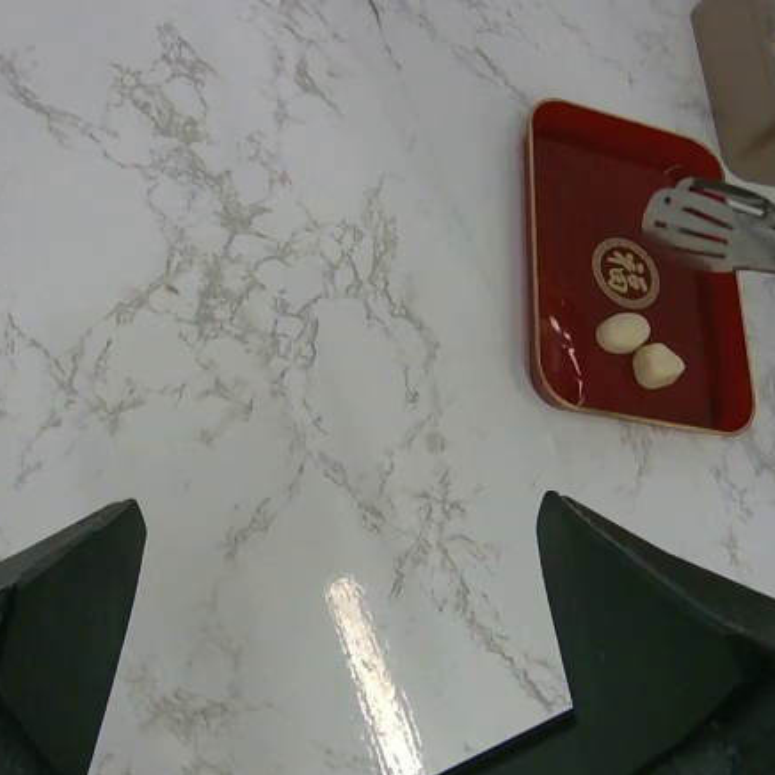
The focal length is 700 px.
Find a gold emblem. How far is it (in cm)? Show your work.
Position in the image: (624, 271)
Edges: (599, 246), (653, 301)
Size in pixels = sqrt((653 - 599)**2 + (301 - 246)**2) = 77 px
Real size ~ 5.4 cm
Distance = focal length * real size / size in pixels = 700 * 5.4 / 77 = 49.1 cm
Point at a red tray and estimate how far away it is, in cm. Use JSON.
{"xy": [596, 164], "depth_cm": 51.7}
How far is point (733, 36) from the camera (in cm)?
56.1
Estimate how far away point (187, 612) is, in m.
0.349
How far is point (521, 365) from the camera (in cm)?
44.8
